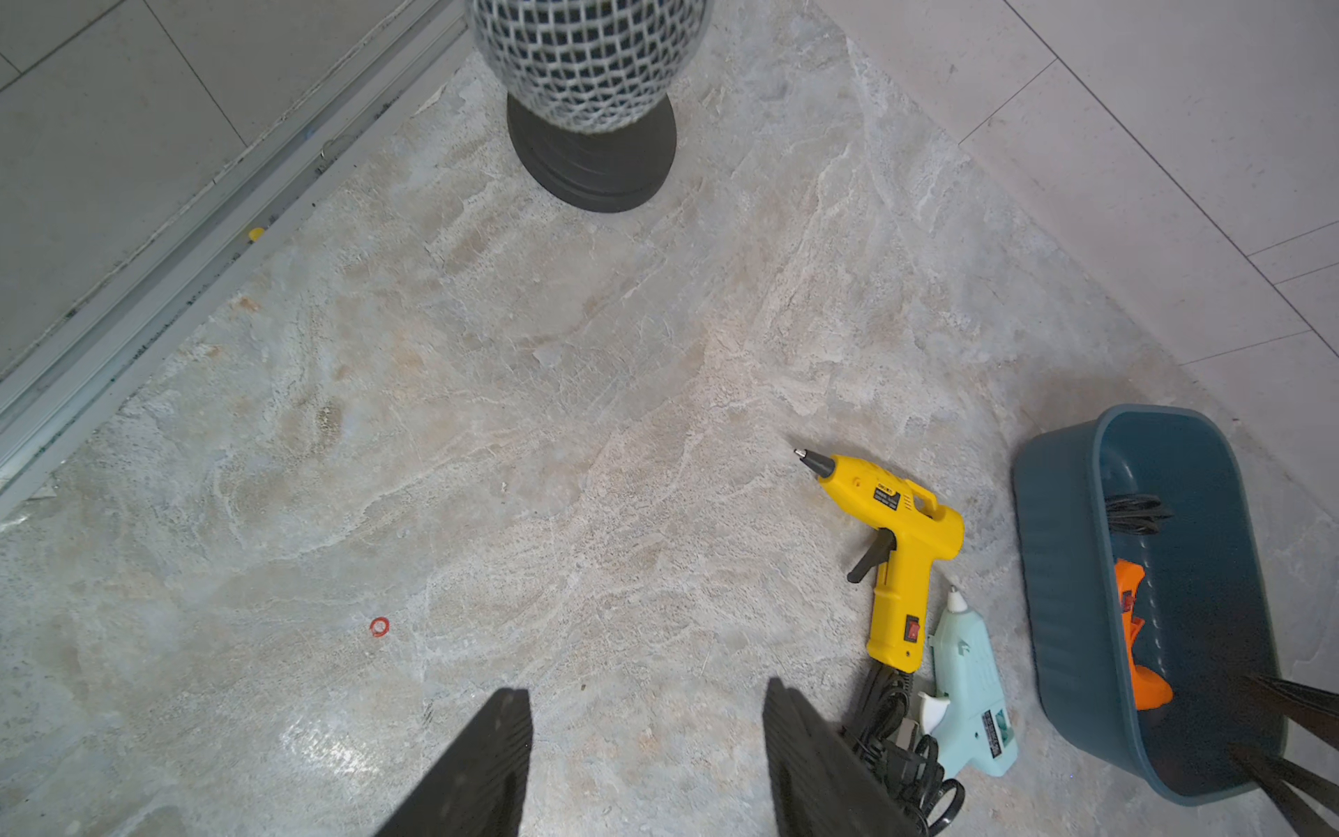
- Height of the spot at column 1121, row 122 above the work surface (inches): 3
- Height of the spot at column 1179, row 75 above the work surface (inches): 4
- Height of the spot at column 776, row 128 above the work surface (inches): 0
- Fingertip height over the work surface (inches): 7
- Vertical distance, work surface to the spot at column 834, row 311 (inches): 0
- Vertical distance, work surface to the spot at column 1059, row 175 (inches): 1
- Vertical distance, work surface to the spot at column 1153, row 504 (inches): 1
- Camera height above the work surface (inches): 11
